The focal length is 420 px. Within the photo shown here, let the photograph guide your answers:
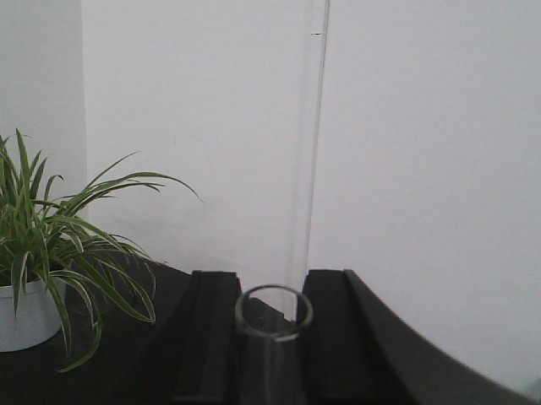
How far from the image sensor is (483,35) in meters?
0.620

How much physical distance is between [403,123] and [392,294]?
0.306m

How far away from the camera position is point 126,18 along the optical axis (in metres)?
1.039

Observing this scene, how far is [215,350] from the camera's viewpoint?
8.4cm

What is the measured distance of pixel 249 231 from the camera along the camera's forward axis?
0.920 meters

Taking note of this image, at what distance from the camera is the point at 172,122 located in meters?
1.003

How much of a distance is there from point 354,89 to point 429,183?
0.677ft

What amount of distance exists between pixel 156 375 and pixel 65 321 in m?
0.601

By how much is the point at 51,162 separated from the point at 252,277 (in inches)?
25.27

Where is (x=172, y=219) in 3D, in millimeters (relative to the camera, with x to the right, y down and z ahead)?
(-246, 80, 1057)

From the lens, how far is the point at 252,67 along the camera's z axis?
0.852m

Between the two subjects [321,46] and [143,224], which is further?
[143,224]

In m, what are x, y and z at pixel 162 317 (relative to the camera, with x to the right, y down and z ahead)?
(-0.218, 0.264, 0.855)

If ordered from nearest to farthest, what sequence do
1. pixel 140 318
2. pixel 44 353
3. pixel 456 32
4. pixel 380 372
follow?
1. pixel 380 372
2. pixel 456 32
3. pixel 44 353
4. pixel 140 318

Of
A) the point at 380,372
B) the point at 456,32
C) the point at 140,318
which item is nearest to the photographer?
the point at 380,372

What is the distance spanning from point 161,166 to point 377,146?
0.559m

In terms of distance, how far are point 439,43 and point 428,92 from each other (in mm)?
74

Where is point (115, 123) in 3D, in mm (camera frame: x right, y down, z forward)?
(-412, -172, 1125)

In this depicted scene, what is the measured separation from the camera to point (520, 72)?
23.67 inches

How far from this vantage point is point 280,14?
2.621 ft

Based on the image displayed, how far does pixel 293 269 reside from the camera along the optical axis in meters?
0.868

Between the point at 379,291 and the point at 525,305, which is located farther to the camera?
the point at 379,291

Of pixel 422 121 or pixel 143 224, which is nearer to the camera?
pixel 422 121
